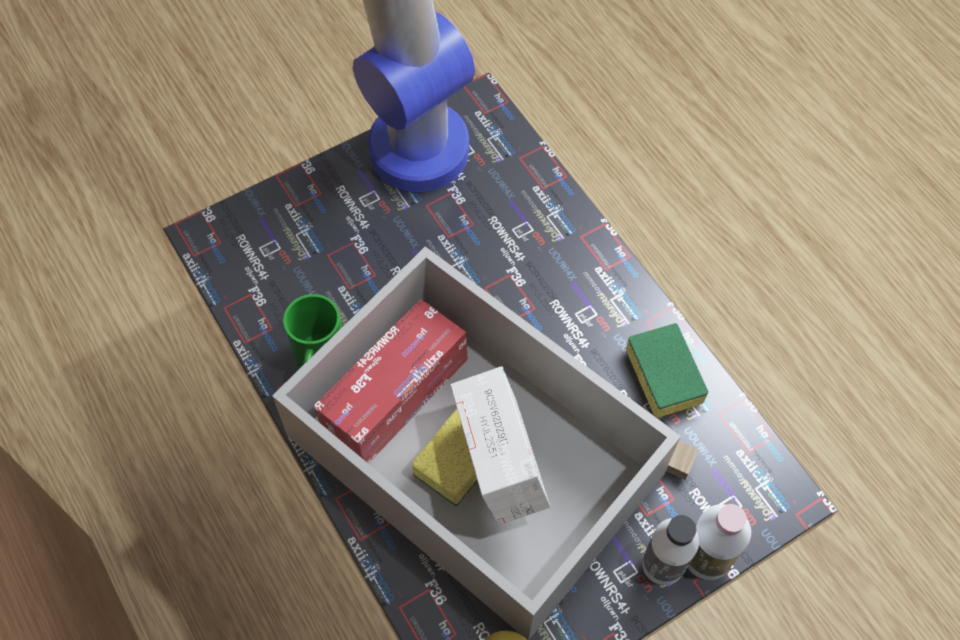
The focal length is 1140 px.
Report the point-to-point distance between pixel (692,546) and the block located at (682,460). 0.5 feet.
How far does the box located at (499,446) lie from the point of view of this shot? 4.0 feet.
Tell me the distance between the sponge located at (666,370) and the box located at (499,446). 0.9 feet.
Straight-line distance, pixel (414,274) to the bottle located at (670,550)? 1.5 feet.
What's the z-distance of pixel (651,266) from the camera? 8.1 feet.
Which would the camera see as farther away: pixel (414,274) or pixel (876,493)? Pixel (876,493).
